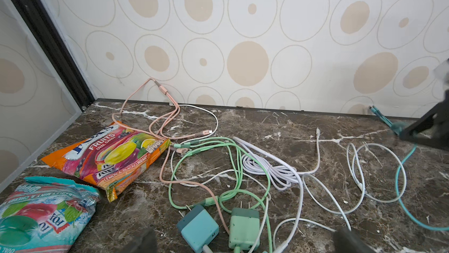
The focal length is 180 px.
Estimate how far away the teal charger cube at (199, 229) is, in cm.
23.4
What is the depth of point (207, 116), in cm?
45.1
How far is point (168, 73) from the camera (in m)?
0.46
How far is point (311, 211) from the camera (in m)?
0.30
